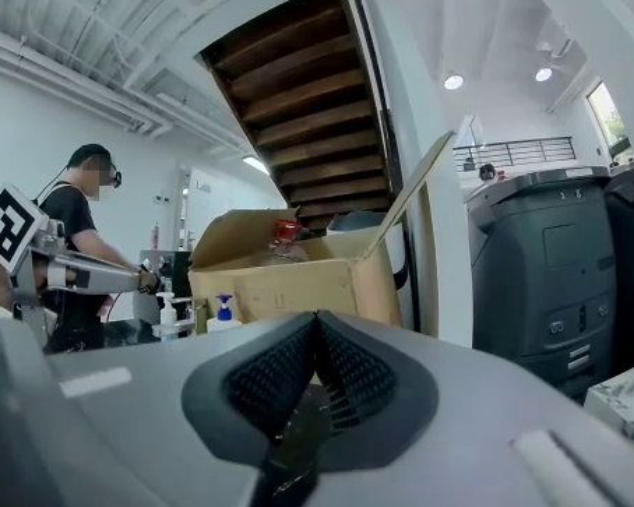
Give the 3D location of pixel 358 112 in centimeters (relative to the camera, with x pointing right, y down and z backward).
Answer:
(34.6, -115.8, -147.9)

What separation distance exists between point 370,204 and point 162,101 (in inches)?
99.31

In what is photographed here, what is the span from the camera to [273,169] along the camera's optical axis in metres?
2.162

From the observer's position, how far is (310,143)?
6.220 feet

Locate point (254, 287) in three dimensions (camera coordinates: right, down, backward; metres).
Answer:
(-0.135, 0.075, -0.458)

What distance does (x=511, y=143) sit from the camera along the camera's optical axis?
3716 mm

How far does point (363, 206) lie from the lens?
2375 millimetres

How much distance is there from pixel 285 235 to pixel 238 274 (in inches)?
18.56

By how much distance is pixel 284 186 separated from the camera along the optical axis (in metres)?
2.360

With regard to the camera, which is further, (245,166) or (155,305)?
(245,166)

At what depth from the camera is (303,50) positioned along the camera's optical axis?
1.148m

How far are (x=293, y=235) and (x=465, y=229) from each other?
0.658 m

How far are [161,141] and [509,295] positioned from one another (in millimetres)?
3424

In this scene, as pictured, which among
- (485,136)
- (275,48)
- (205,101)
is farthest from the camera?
(485,136)

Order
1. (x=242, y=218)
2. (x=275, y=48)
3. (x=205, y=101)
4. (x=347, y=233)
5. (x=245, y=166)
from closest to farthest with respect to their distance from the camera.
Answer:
(x=242, y=218), (x=347, y=233), (x=275, y=48), (x=205, y=101), (x=245, y=166)

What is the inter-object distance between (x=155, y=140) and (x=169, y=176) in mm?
507

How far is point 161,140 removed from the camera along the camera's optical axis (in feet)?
6.893

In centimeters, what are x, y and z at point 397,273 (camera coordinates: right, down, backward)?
(47.9, 12.6, -123.4)

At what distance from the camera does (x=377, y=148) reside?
177.8cm

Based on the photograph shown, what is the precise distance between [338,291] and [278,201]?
4.068 meters

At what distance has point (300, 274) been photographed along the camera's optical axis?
1.324 ft

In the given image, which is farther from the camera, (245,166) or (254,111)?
(245,166)

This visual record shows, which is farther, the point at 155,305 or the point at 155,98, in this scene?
the point at 155,98
